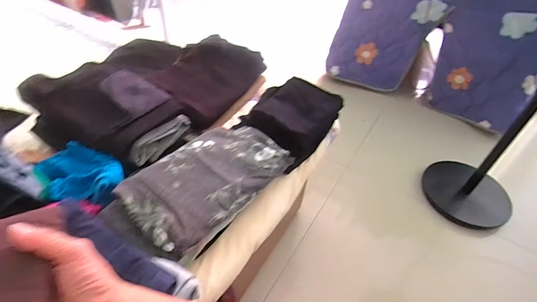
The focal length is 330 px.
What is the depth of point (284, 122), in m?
0.762
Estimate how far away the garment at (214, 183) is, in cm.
62.7
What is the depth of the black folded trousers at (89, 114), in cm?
75.5
